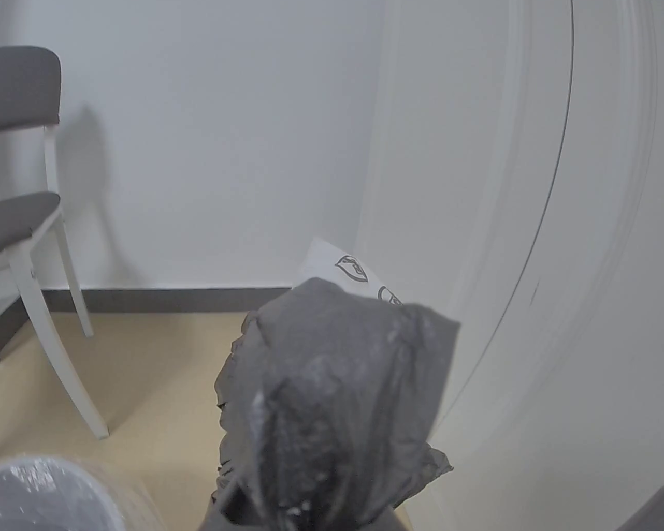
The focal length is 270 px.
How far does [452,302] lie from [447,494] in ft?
0.830

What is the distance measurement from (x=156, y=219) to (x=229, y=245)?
0.223 meters

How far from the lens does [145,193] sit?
610mm

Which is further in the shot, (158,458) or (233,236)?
(233,236)

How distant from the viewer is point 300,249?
80.7cm

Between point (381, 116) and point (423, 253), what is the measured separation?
0.288 meters

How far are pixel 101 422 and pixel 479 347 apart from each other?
651mm

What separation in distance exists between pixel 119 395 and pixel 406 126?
0.802 metres

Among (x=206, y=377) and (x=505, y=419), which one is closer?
(x=505, y=419)

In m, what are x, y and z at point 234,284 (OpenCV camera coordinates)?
(-0.301, 0.057, 0.798)

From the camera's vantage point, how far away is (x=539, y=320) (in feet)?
0.659

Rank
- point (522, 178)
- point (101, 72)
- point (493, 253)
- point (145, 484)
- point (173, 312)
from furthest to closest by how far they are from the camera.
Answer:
point (173, 312) > point (101, 72) > point (145, 484) > point (493, 253) > point (522, 178)

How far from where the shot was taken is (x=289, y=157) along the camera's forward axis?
2.252ft

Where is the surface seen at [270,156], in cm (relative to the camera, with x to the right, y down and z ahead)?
(-15.6, -28.9, 67.1)

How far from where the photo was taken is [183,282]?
74.6 cm

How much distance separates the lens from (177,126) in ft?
1.868

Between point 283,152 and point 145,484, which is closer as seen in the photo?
point 145,484

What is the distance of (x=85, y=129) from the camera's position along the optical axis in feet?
1.590

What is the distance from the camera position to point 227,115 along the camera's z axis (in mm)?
597

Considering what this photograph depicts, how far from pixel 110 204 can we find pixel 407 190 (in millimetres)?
748

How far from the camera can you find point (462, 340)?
29.4cm

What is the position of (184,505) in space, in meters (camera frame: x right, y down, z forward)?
(-0.238, 0.405, 0.306)

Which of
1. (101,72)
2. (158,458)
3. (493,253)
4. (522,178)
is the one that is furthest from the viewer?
(101,72)
